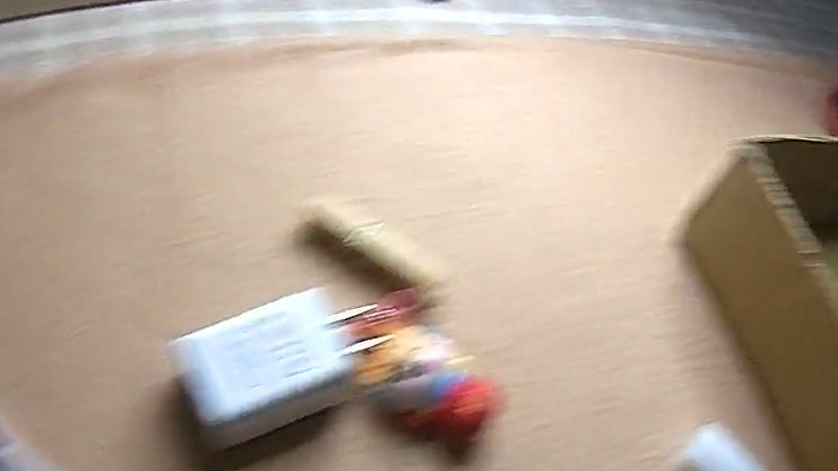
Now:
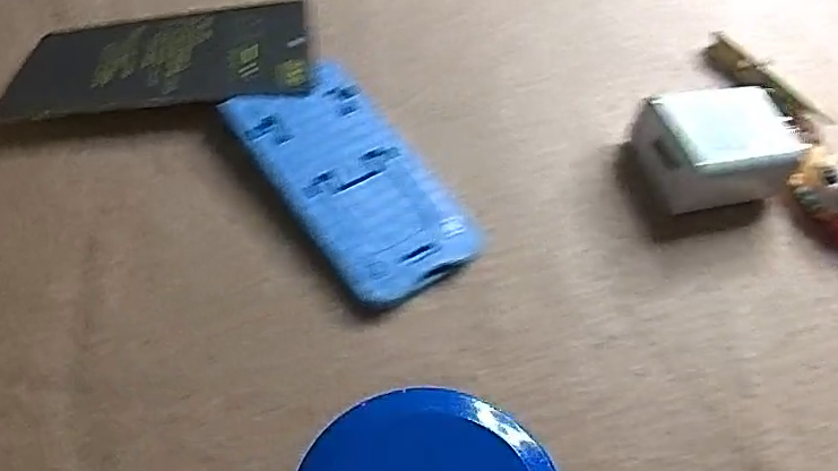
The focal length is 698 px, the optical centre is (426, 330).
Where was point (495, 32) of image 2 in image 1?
[74, 269]
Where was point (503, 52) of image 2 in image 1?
[77, 293]
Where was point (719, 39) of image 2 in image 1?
[314, 214]
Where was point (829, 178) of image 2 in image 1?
[398, 375]
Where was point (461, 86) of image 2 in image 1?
[32, 345]
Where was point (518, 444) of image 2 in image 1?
out of view
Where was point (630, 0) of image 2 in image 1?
[229, 183]
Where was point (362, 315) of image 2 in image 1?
out of view
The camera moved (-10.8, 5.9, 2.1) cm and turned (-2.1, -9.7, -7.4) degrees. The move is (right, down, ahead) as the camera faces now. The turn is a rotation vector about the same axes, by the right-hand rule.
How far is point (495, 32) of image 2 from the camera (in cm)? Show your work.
In image 1: (74, 269)
Lens distortion: too large to triangulate
Depth ≈ 22.7 cm
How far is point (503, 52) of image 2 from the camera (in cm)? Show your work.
In image 1: (77, 293)
Lens distortion: too large to triangulate
Depth ≈ 22.3 cm
